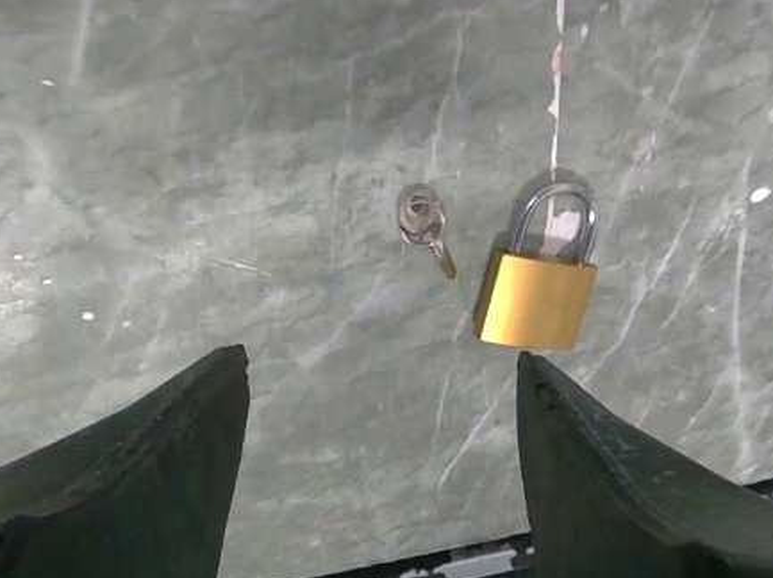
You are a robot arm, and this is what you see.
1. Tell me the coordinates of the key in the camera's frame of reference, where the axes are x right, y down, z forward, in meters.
[0.003, -0.020, 0.247]
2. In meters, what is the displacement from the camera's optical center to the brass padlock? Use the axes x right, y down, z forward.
[0.042, 0.004, 0.254]
